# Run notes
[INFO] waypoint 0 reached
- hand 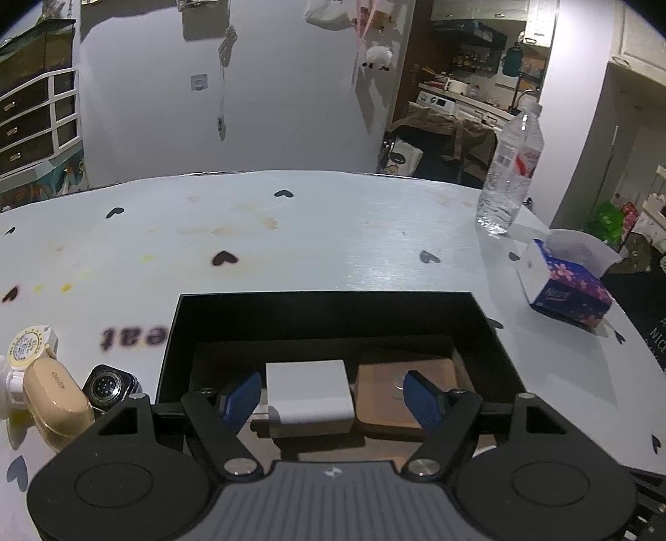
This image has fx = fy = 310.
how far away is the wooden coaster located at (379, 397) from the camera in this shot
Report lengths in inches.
From the lens, the wooden coaster located at (379, 397) is about 7.8 in away.
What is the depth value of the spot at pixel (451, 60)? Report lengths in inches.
The z-distance from the camera to the spot at pixel (451, 60) is 91.3 in.
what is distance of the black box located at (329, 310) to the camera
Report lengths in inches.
The estimated depth of the black box located at (329, 310) from the camera is 7.8 in.
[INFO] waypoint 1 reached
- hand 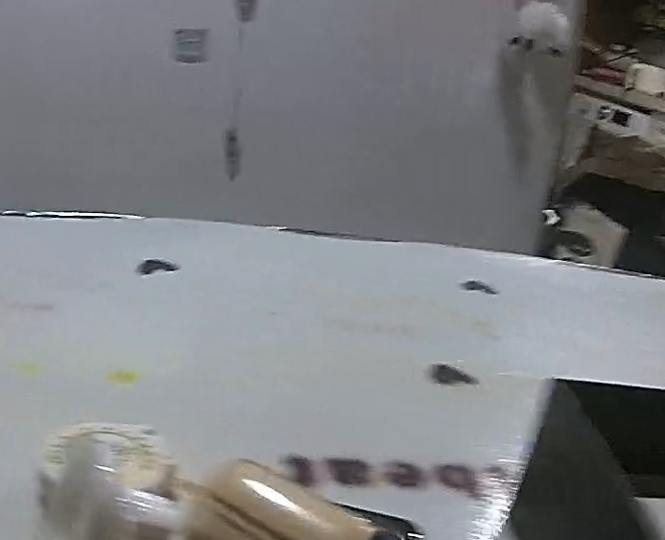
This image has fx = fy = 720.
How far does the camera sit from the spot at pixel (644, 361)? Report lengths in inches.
The estimated depth of the spot at pixel (644, 361) from the camera is 19.6 in.
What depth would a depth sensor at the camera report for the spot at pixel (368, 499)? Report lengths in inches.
The distance from the camera to the spot at pixel (368, 499) is 11.6 in.
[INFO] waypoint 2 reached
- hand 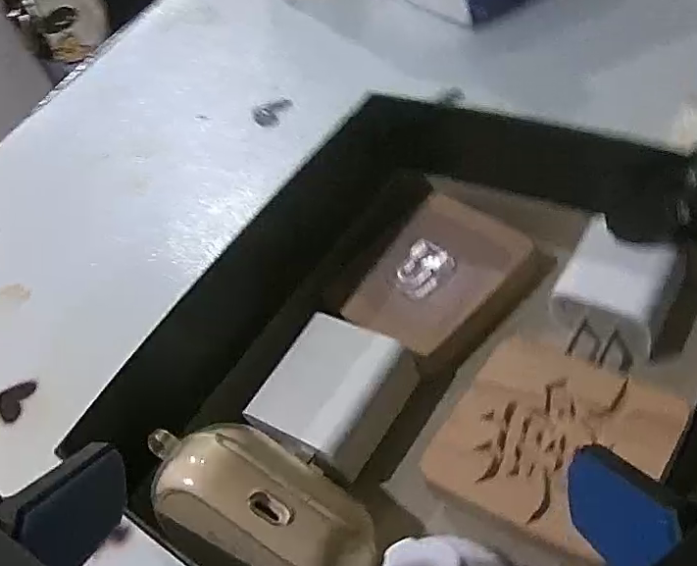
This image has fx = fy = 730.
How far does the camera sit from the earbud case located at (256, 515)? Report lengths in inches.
The earbud case located at (256, 515) lies at roughly 8.2 in from the camera.
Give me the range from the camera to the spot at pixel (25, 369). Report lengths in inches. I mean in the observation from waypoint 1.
Measured from the camera, the spot at pixel (25, 369) is 13.5 in away.
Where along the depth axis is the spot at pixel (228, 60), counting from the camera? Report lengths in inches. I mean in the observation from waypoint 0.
Looking through the camera, the spot at pixel (228, 60) is about 28.2 in away.
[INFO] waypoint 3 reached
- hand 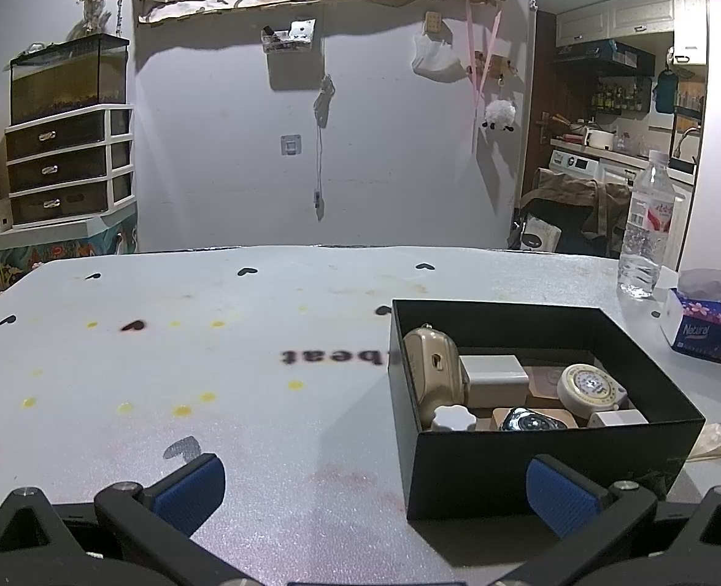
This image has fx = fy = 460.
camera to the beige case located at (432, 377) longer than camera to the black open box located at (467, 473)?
Yes
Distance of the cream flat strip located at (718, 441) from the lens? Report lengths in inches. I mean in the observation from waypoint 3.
From the look of it, the cream flat strip located at (718, 441) is 11.2 in from the camera.
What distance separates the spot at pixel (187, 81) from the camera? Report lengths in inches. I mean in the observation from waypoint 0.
Relative to the camera, the spot at pixel (187, 81) sits at a depth of 28.7 in.
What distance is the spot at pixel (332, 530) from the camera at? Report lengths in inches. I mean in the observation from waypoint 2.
Looking through the camera, the spot at pixel (332, 530) is about 8.3 in away.
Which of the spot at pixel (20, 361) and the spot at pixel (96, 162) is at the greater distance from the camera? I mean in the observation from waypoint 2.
Ranking the spot at pixel (20, 361) and the spot at pixel (96, 162) by depth, the farther comes out as the spot at pixel (96, 162).
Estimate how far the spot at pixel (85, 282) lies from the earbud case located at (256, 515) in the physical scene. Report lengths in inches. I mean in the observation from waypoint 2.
In the real scene, the earbud case located at (256, 515) and the spot at pixel (85, 282) are separated by 9.2 in, point to point.
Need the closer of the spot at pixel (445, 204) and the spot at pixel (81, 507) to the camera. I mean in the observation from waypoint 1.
Of the spot at pixel (445, 204) and the spot at pixel (81, 507), the lower depth value goes to the spot at pixel (81, 507).
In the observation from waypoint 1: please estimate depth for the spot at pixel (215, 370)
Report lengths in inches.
Along the camera's viewing axis, the spot at pixel (215, 370) is 14.9 in out.
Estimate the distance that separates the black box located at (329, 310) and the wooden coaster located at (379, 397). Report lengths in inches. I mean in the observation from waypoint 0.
The vector from the black box located at (329, 310) to the wooden coaster located at (379, 397) has a length of 2.6 in.
